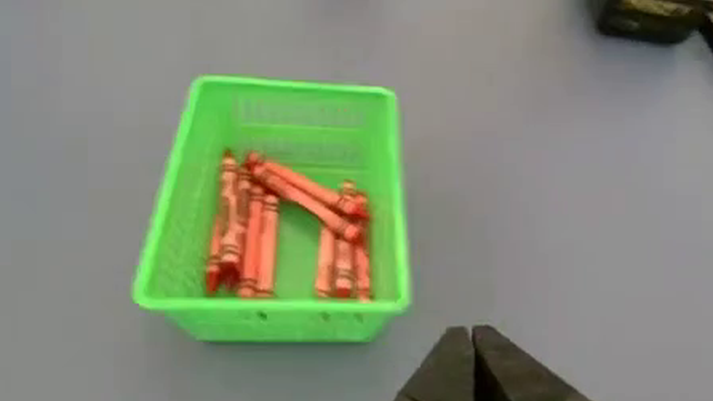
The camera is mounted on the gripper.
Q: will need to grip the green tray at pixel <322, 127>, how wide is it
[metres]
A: Approximately 0.115 m.
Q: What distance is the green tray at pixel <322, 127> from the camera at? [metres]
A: Approximately 0.312 m.
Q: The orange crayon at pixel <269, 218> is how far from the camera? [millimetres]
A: Approximately 303 mm.
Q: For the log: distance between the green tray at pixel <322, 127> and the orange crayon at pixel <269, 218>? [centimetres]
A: Approximately 6.3 cm.
